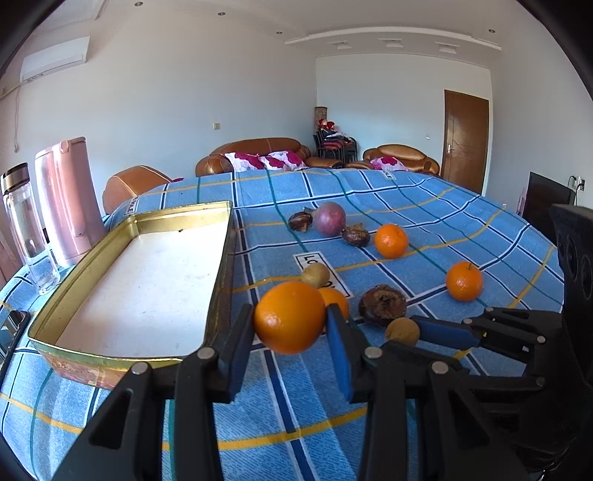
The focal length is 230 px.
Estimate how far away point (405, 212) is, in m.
0.425
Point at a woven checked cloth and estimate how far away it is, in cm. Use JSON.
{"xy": [289, 424], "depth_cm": 11.0}
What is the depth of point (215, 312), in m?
0.142
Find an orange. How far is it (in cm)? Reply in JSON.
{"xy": [289, 316], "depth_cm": 10.2}
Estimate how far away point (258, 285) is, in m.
0.237
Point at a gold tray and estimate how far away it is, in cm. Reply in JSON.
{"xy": [194, 218], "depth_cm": 34.5}
